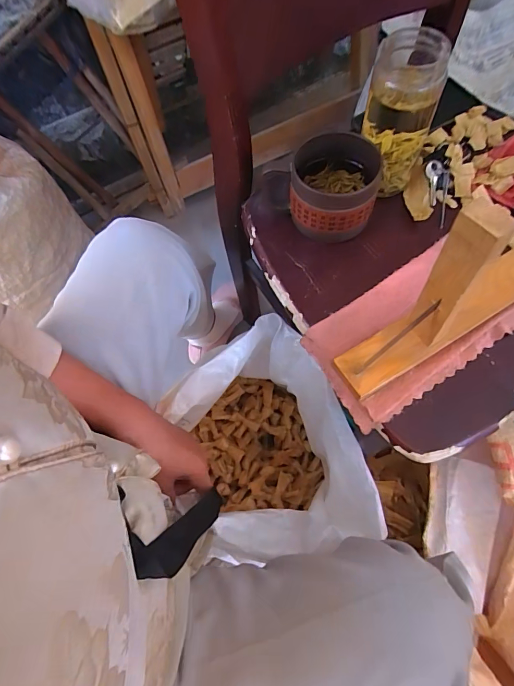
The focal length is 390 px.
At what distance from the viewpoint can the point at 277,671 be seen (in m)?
0.298

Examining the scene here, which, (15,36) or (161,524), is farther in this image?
(15,36)

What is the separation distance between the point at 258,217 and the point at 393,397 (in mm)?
278

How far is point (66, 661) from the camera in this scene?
5.19 inches

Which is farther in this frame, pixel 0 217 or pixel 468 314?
pixel 0 217

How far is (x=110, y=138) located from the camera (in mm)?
984

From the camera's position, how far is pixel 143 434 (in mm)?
401

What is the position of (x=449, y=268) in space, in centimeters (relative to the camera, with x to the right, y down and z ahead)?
(14.2, -5.5, 28.4)

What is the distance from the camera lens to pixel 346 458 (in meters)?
0.495

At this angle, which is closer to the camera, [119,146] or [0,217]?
[0,217]

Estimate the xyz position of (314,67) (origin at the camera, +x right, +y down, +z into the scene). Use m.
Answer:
(0.164, -0.783, 1.097)

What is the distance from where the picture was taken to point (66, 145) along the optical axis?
0.968 m

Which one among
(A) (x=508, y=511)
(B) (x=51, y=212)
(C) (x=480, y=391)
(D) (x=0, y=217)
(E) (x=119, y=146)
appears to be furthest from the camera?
(E) (x=119, y=146)

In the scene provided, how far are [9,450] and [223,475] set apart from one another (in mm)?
501

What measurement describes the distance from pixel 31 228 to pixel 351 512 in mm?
677

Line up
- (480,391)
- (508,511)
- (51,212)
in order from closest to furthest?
(480,391) < (508,511) < (51,212)

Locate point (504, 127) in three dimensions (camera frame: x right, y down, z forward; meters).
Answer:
(0.327, -0.284, 0.508)

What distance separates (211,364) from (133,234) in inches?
7.49

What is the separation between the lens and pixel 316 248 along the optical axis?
0.459 meters

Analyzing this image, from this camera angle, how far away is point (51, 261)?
2.398ft

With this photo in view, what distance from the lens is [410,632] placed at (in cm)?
28.0

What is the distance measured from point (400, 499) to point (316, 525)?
1.111ft

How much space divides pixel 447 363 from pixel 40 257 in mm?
693
